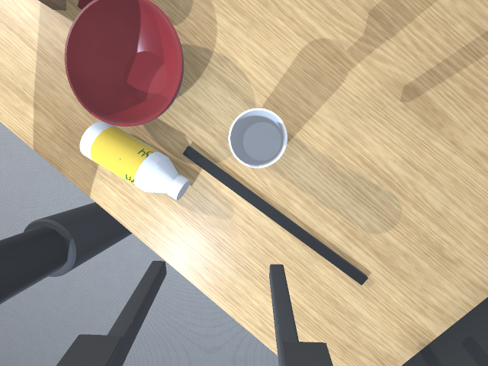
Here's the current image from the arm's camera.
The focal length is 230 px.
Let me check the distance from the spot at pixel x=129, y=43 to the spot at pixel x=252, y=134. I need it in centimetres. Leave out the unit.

19

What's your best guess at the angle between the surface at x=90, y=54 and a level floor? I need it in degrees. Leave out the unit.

54

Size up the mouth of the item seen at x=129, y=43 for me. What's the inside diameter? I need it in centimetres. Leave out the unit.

13

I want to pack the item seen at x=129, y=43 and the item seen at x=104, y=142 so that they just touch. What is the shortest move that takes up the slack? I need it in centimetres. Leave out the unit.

1

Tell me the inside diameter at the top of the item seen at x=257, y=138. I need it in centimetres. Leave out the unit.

5

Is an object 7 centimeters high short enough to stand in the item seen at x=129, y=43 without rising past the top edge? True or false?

False.

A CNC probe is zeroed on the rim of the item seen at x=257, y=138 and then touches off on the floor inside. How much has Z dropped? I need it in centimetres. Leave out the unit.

9

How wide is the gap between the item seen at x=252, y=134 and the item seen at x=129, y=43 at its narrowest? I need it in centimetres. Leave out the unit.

8

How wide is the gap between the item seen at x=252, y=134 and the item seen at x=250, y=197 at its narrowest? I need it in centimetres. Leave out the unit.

3

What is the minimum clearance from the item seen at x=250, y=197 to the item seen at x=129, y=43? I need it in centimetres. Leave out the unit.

5

